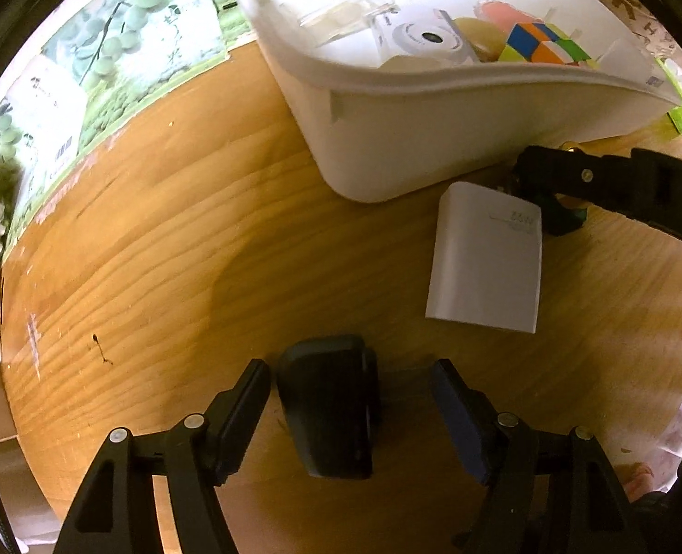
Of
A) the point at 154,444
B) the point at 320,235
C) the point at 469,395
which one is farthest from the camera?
the point at 320,235

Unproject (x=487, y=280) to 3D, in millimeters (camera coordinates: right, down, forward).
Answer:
(55, 1, 97)

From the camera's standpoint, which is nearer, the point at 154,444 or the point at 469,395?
the point at 154,444

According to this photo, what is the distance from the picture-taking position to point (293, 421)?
105 millimetres

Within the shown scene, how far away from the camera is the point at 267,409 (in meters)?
0.12

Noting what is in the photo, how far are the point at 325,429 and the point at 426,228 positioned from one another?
0.10 m

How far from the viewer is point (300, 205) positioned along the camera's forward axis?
0.13m

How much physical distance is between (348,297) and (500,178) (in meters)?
0.10

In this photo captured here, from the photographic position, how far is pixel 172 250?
130 millimetres

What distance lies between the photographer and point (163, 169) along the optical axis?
0.14 meters

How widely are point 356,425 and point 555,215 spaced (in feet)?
0.44

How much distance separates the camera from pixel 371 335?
12.1cm

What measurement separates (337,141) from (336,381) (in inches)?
3.25

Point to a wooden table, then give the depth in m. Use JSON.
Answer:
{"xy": [162, 267], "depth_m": 0.129}

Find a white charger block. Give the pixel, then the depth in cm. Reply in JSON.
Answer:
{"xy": [485, 258], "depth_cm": 9.8}

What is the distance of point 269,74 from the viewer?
0.472 ft

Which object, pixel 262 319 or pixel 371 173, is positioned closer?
pixel 371 173

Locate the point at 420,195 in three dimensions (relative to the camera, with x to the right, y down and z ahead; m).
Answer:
(0.038, -0.039, 0.129)

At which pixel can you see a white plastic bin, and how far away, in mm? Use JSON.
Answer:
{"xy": [417, 139], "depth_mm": 72}

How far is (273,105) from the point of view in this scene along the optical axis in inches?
5.50
